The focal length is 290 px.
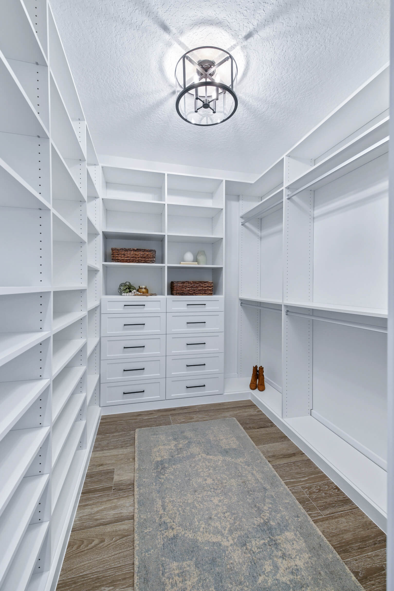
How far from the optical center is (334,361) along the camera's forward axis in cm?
219

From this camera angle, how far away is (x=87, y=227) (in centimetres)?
193

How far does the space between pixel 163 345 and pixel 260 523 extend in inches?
62.6

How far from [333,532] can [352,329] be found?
46.4 inches

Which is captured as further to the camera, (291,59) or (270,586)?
(291,59)

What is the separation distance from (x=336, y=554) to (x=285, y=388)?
1.16 metres

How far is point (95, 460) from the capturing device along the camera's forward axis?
1.96m

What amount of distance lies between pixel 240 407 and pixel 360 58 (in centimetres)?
274

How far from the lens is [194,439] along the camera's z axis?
2.20m

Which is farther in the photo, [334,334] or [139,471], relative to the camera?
[334,334]

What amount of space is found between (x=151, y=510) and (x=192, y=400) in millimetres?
1312

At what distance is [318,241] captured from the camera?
7.73 feet

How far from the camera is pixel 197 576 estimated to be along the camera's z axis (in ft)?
3.92

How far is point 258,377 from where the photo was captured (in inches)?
120

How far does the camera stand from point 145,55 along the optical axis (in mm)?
1673

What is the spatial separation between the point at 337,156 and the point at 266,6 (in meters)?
0.87

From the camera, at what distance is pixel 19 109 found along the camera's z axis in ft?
2.99

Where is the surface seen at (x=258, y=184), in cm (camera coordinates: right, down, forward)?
(63, -115, 297)

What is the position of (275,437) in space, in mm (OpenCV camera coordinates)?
(609, 1101, 2229)

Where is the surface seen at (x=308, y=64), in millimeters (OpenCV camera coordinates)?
(666, -1375, 1714)

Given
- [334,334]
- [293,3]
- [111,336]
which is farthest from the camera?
[111,336]

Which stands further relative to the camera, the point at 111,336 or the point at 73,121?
the point at 111,336

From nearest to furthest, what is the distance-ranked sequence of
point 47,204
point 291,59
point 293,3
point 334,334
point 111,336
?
point 47,204, point 293,3, point 291,59, point 334,334, point 111,336
